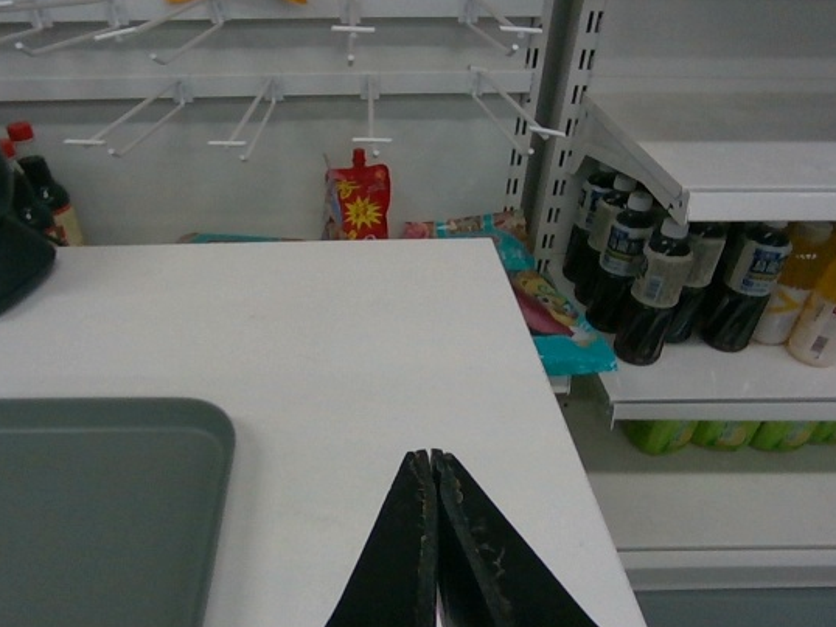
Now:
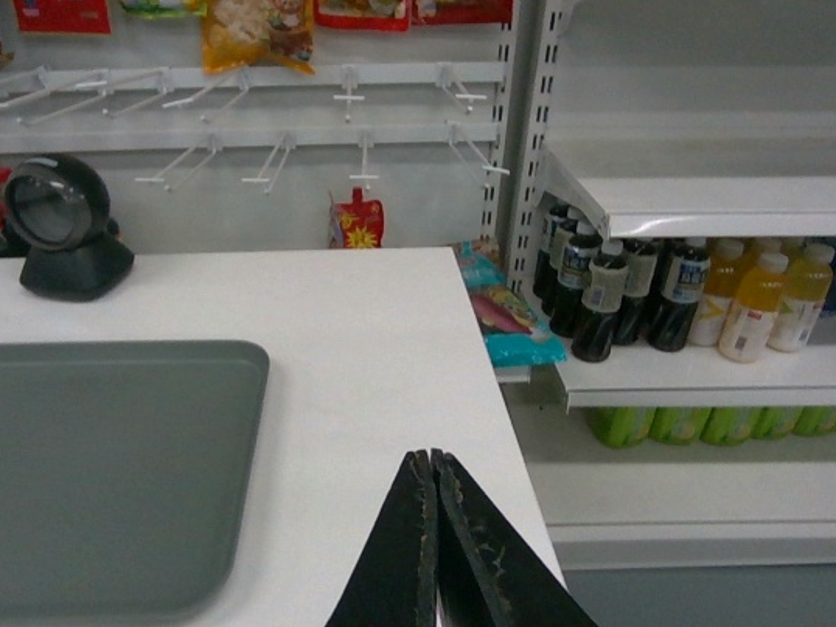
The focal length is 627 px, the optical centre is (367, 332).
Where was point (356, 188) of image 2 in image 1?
[358, 150]
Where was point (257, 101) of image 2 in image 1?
[234, 39]
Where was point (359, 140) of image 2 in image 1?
[362, 90]
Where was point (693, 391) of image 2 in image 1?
[762, 403]
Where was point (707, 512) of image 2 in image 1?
[763, 536]
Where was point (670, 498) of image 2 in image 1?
[719, 519]
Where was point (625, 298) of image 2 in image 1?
[684, 290]
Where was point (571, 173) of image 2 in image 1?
[628, 135]
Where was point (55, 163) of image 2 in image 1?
out of view
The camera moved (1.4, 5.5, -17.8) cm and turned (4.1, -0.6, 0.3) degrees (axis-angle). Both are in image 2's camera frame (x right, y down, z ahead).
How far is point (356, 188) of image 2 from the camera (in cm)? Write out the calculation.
Match in image 1: (358, 150)
Lens distortion: small
Without the rotation = (358, 150) rotated by (-4.1, 0.6, -0.3) degrees = (364, 198)
Parallax in y = 198 - 188 = 10 px
Pixels from centre = 198 - 332 = -134 px
Depth = (focal length × move down - pixels from centre × move ahead) / parallax = (627 × 5.5 - (-134) × (-17.8)) / 10 = (3448.5 - 2385.2) / 10 = 1063.3 / 10 = 106.3 cm
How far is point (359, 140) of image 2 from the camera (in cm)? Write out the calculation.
Match in image 1: (362, 90)
Lens distortion: small
Without the rotation = (362, 90) rotated by (-4.1, 0.6, -0.3) degrees = (367, 140)
Parallax in x = 367 - 359 = 8 px, too small to triangulate
Depth ≈ 105.9 cm
